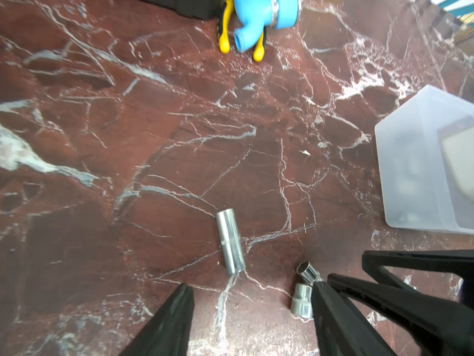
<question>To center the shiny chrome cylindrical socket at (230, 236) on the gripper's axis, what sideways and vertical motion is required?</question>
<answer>The in-plane displacement from the gripper axis to the shiny chrome cylindrical socket at (230, 236) amounts to 0.7 inches to the left and 1.1 inches down.</answer>
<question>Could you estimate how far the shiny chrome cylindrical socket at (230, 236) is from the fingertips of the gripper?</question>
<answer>The fingertips are 2.8 inches from the shiny chrome cylindrical socket at (230, 236).</answer>
